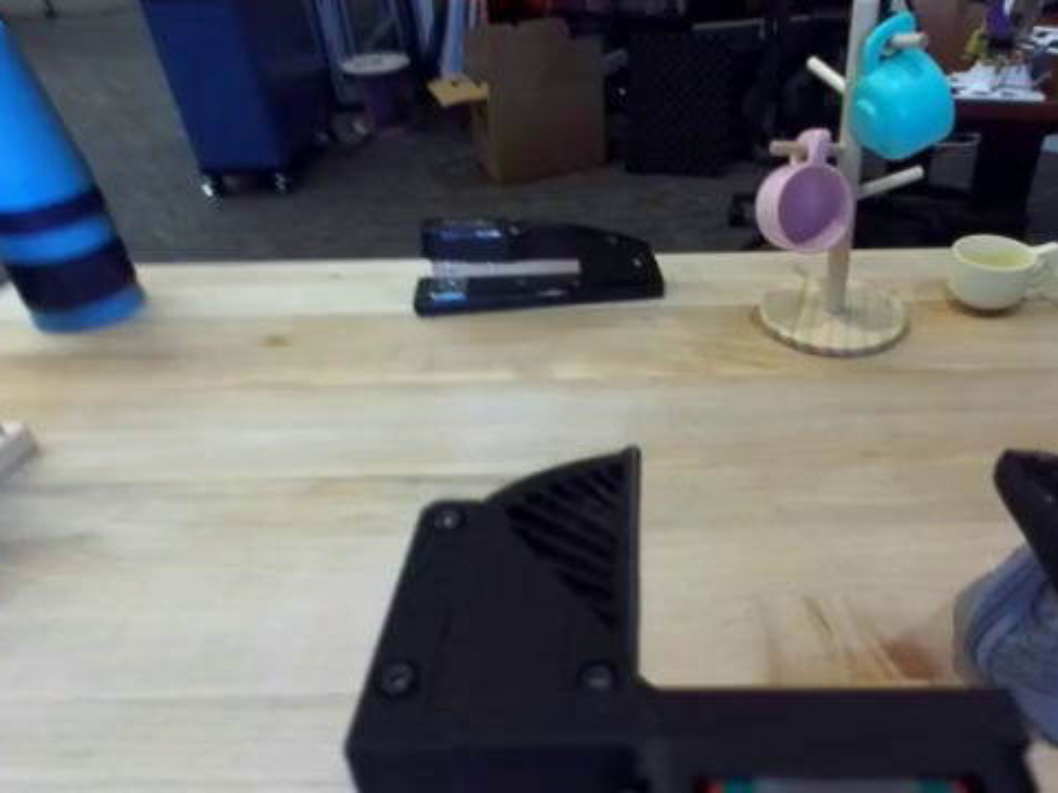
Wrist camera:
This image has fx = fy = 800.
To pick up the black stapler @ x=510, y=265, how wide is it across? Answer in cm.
5.9 centimeters
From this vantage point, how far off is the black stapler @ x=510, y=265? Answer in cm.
58.5 centimeters
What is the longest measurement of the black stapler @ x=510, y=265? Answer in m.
0.163 meters
